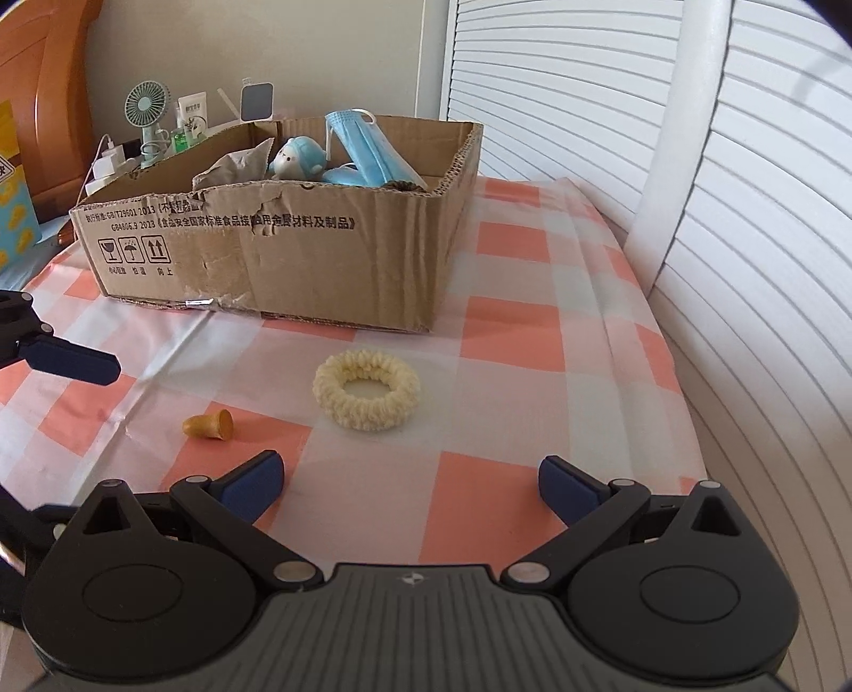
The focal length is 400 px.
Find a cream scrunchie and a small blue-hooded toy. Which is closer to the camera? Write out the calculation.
Cream scrunchie: pixel (350, 412), depth ≈ 16.2 cm
Small blue-hooded toy: pixel (300, 159), depth ≈ 31.0 cm
Compare the depths: 16.2 < 31.0
Closer: cream scrunchie
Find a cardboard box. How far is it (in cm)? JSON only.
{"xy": [270, 248], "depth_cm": 18.0}
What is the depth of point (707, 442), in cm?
25.4
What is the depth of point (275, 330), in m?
0.212
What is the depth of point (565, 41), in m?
0.361
